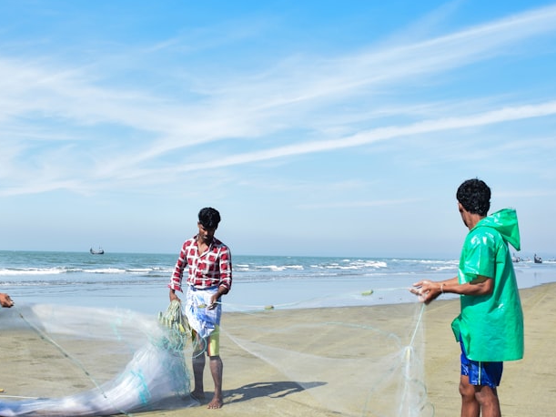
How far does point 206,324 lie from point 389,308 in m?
1.82

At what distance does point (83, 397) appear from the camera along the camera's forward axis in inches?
221

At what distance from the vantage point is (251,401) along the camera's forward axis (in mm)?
6324

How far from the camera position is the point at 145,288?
24612 mm

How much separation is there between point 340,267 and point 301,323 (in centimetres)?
6083

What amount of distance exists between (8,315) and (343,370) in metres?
2.84

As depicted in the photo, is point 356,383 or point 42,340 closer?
point 356,383

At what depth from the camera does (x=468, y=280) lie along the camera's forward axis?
14.4 ft

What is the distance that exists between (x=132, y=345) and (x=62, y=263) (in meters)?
51.0

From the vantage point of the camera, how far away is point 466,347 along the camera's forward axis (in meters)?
4.44

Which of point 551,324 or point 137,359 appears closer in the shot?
point 137,359

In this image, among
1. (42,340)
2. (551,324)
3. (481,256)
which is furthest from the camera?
(551,324)

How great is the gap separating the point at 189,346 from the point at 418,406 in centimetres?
262

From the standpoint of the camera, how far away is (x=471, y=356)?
4372mm

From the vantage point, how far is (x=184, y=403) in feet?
20.0

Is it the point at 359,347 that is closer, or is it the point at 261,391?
the point at 359,347

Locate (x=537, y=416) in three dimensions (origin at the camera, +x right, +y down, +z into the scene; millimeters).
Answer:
(2369, 1910, 6220)

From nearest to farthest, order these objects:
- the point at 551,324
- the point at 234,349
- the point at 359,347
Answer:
the point at 359,347
the point at 234,349
the point at 551,324

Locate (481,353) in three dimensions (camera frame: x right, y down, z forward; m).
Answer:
(1.31, 0.94, 4.34)

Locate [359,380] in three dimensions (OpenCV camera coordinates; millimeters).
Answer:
(602, 1275, 4933)

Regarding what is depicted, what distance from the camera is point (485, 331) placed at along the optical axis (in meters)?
4.35

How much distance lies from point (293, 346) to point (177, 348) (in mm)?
1159

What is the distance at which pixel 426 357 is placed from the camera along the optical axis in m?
9.35
